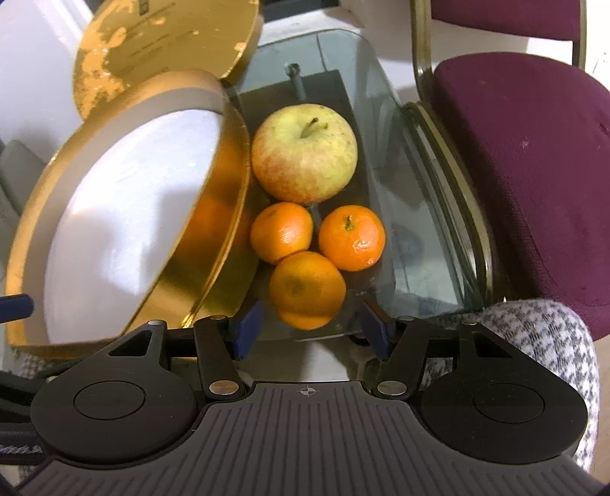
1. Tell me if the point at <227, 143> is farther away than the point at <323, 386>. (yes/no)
Yes
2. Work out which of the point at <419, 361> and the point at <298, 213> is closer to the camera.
The point at <419, 361>
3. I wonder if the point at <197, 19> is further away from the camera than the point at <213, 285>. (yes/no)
Yes
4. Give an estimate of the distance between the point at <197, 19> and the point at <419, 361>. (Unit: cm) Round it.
45 centimetres
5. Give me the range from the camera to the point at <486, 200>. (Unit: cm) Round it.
23 centimetres
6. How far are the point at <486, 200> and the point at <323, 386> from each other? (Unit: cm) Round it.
24 centimetres
